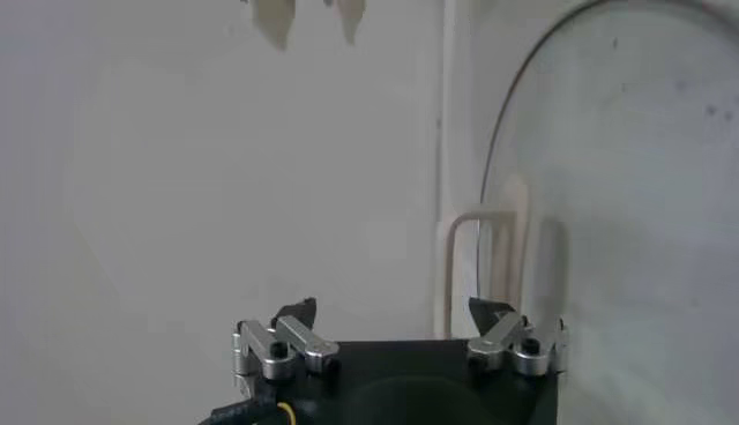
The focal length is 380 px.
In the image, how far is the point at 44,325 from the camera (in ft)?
1.963

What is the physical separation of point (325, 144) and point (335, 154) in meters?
0.021

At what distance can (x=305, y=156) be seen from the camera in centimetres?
58.2

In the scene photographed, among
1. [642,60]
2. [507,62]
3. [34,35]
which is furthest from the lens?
[34,35]

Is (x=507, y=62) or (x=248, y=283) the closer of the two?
(x=507, y=62)

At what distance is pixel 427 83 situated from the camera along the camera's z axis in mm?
574

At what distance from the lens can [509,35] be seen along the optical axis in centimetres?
30.0

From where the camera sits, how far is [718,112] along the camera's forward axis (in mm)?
124

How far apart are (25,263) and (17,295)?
0.053 meters

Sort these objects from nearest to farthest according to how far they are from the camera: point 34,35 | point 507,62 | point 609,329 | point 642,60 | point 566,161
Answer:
point 642,60 → point 609,329 → point 566,161 → point 507,62 → point 34,35

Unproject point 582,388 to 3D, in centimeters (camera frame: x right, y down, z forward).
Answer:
(11.0, 9.1, 19.8)

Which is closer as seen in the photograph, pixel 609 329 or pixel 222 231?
pixel 609 329

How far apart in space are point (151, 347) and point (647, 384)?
66.7 cm

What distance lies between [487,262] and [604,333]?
15.0 centimetres

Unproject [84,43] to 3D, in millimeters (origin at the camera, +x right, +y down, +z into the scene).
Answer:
(-424, -253, 551)

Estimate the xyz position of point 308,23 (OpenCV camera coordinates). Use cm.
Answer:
(-9.6, -28.7, 56.3)

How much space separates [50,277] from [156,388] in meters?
0.242

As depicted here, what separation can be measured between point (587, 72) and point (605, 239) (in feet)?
0.285

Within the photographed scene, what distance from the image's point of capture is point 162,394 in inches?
24.15

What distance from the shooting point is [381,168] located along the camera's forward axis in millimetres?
586

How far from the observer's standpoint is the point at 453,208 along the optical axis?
49.6cm

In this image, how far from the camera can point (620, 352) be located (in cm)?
16.9

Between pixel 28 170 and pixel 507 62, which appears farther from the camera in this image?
pixel 28 170
